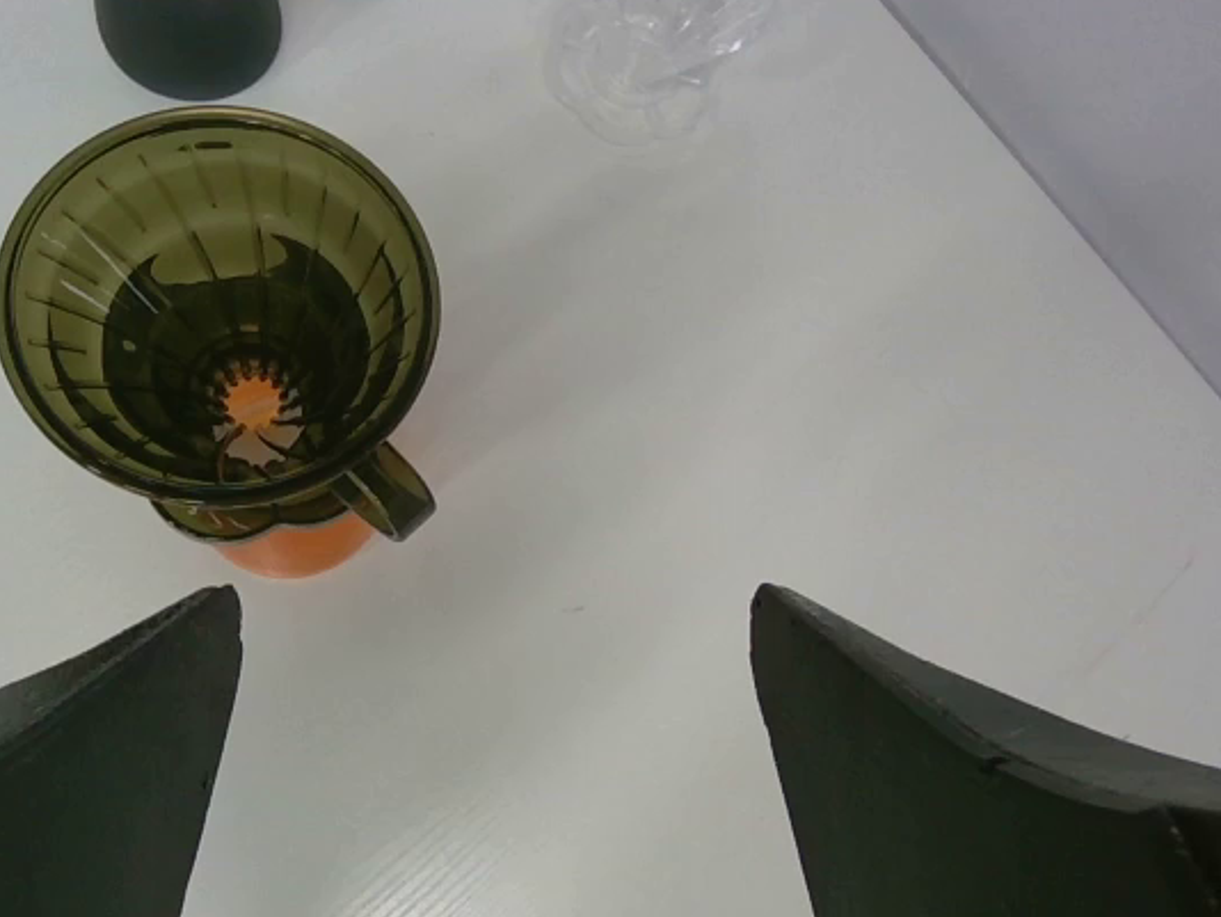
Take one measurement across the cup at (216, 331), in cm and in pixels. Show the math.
Physical size ≈ 12.5 cm
Opposite edges: (216, 108), (216, 545)
Apparent size = 545 - 108 = 437 px
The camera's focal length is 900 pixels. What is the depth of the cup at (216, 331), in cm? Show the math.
Distance from the camera = focal length × physical size / apparent size = 900 × 12.5 / 437 = 25.7 cm
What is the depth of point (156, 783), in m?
0.113
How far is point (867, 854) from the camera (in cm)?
10.2
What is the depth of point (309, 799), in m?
0.385
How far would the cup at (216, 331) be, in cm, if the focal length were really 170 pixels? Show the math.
Distance from the camera = focal length × physical size / apparent size = 170 × 12.5 / 437 = 4.9 cm
